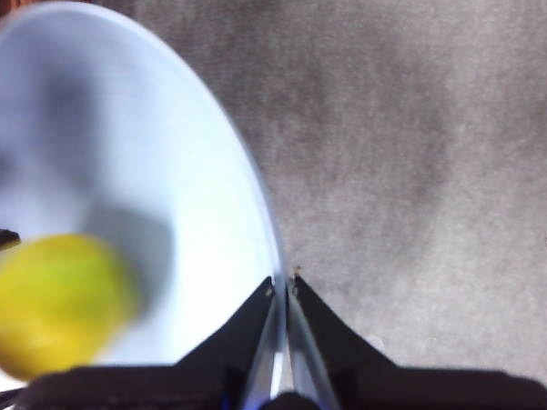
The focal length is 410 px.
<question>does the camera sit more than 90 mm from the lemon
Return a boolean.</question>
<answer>True</answer>
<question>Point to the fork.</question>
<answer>Not in frame.</answer>
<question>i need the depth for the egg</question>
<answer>Can't see any egg.</answer>
